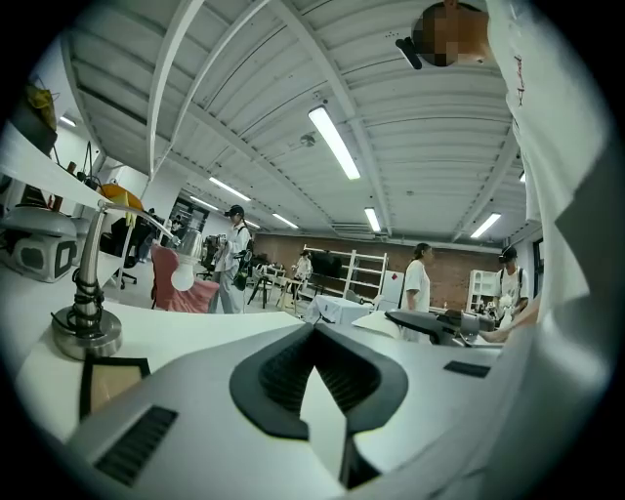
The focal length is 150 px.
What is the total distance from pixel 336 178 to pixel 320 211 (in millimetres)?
1596

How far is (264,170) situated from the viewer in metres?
2.62

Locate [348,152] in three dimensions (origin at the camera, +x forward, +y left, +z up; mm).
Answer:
(1595, -468, 1164)

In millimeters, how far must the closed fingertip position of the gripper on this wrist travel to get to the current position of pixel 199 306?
1682

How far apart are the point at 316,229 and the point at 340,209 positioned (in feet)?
4.12

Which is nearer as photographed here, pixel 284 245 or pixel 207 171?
pixel 207 171

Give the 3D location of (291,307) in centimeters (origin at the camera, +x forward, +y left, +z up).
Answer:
(333.3, 44.1, -142.4)

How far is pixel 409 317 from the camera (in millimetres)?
173

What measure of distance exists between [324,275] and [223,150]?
4103mm

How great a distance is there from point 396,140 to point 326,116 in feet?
3.37

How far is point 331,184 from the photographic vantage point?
292.9 centimetres

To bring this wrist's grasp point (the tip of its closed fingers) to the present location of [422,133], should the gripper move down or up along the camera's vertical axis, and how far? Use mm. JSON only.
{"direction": "up", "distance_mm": 1448}

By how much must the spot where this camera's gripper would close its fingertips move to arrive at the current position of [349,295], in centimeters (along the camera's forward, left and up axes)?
(360.7, -102.6, -122.2)

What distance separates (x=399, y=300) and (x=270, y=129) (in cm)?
453.3

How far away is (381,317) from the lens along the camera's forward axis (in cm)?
19.6

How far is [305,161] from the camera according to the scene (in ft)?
7.97

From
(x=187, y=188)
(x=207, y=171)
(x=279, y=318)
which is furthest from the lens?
(x=187, y=188)

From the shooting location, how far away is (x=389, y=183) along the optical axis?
7.787 ft

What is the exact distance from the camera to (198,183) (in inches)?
148.56

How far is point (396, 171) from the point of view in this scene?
2.04 m

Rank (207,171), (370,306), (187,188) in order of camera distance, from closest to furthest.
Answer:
(370,306)
(207,171)
(187,188)

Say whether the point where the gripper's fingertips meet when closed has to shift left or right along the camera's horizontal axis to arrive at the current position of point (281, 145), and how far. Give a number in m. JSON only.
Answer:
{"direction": "left", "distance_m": 0.475}

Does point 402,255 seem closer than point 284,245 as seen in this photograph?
Yes

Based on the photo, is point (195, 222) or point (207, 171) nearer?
point (207, 171)

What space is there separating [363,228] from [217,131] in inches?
165.85

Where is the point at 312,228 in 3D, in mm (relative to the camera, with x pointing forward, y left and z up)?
(4939, -66, 658)

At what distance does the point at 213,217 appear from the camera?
4.24m
